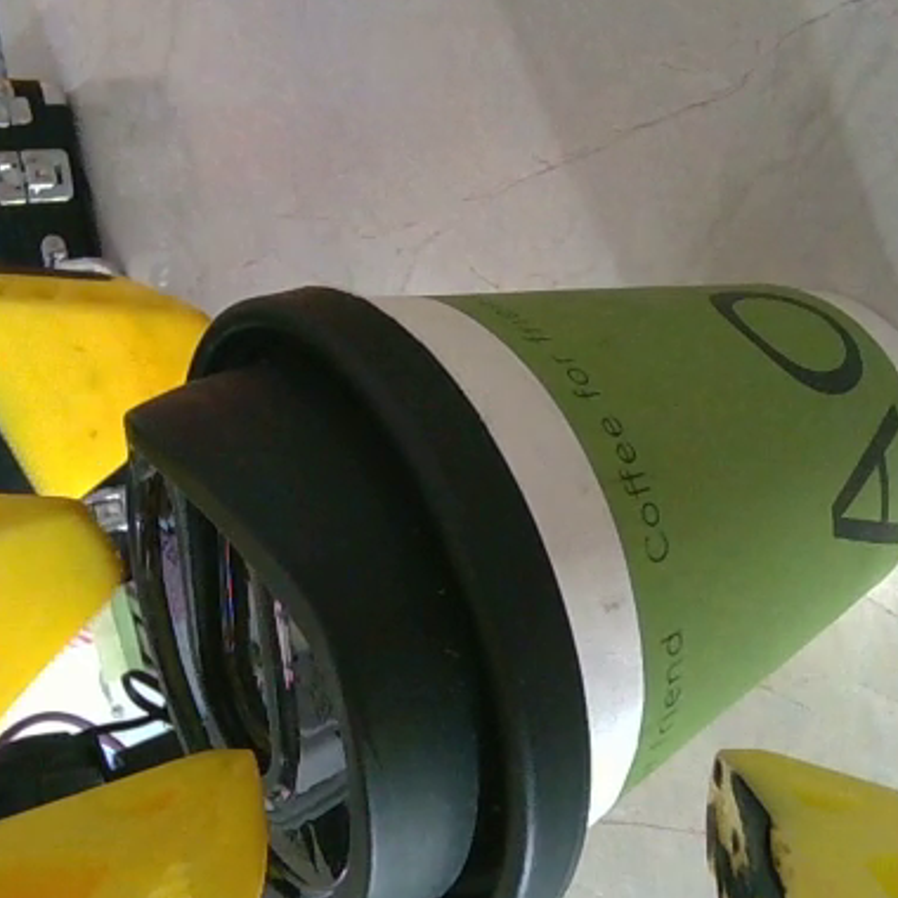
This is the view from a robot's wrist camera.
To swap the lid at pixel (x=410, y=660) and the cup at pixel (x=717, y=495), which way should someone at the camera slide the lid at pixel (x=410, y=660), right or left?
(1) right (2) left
1
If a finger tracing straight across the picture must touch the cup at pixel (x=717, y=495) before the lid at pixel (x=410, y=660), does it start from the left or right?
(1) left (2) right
2
